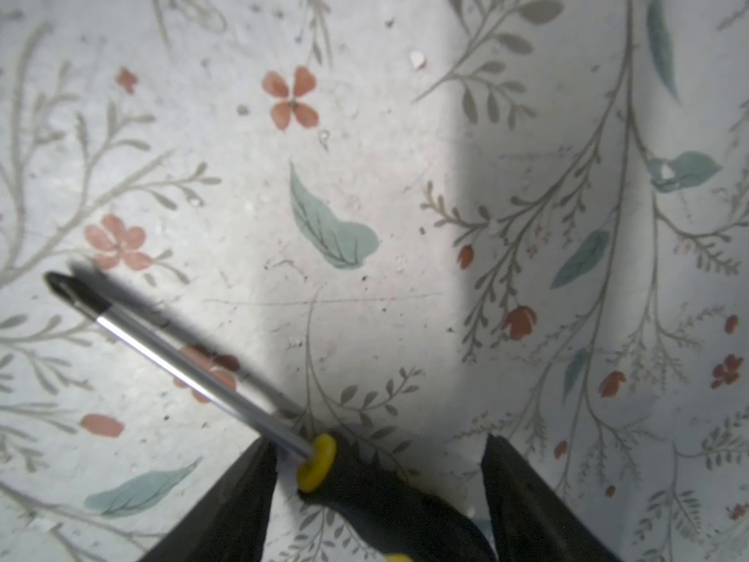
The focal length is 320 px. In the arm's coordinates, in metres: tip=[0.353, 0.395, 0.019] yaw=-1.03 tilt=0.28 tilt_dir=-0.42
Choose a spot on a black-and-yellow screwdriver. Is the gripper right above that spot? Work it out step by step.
Black-and-yellow screwdriver: pixel (403, 520)
Spot straight below the gripper: (372, 431)
Offset right in the picture ≈ 0.005 m
Offset up in the picture ≈ -0.016 m
Picture right, in the arm's axes = (cos(yaw), sin(yaw)) = (cos(-1.03), sin(-1.03)) = (0.515, -0.857)
Picture up, in the arm's axes = (-sin(yaw), cos(yaw)) = (0.857, 0.515)
Move = offset right × picture right + offset up × picture up = 0.005 × (0.515, -0.857) + (-0.016) × (0.857, 0.515) = (-0.011, -0.013) m
New position = tip + move = (0.353, 0.395) + (-0.011, -0.013) = (0.342, 0.382) m
Length of the move = √((-0.011)² + (-0.013)²) = 0.017 m
Lined up (within 0.02 m)? 0.017 < 0.02, so yes
